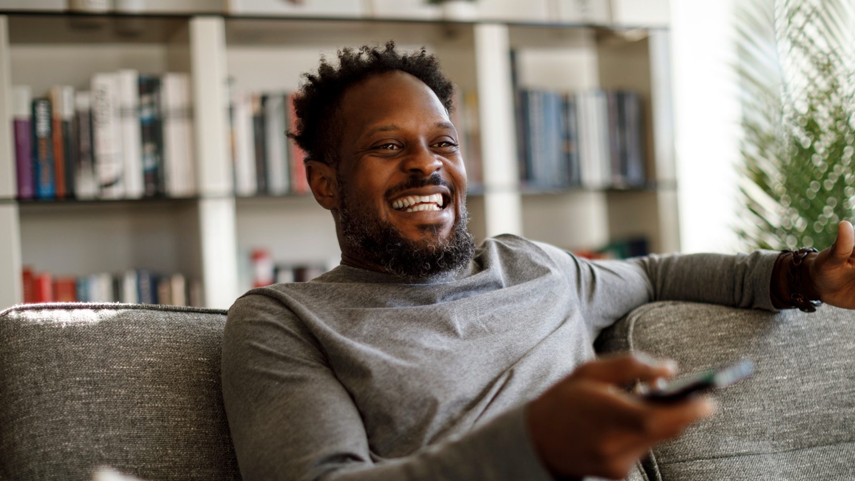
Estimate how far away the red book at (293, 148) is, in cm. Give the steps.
Opposite edges: (288, 94), (301, 194)
True size ≈ 31.9 cm
Size in pixels = sqrt((301 - 288)^2 + (194 - 94)^2) = 101 px
Focal length ≈ 930 px
Distance from the camera = focal length * true size / size in pixels = 930 * 31.9 / 101 = 293.7 cm
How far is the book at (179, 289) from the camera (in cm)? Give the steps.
Opposite edges: (177, 273), (179, 306)
True size ≈ 10.1 cm
Size in pixels = sqrt((179 - 177)^2 + (306 - 273)^2) = 33 px
Distance from the camera = focal length * true size / size in pixels = 930 * 10.1 / 33 = 284.6 cm
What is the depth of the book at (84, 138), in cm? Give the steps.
Opposite edges: (80, 90), (87, 198)
True size ≈ 31.9 cm
Size in pixels = sqrt((87 - 80)^2 + (198 - 90)^2) = 108 px
Distance from the camera = focal length * true size / size in pixels = 930 * 31.9 / 108 = 274.7 cm
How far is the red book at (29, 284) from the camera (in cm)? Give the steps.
Opposite edges: (27, 266), (29, 303)
True size ≈ 10.8 cm
Size in pixels = sqrt((29 - 27)^2 + (303 - 266)^2) = 37 px
Distance from the camera = focal length * true size / size in pixels = 930 * 10.8 / 37 = 271.5 cm
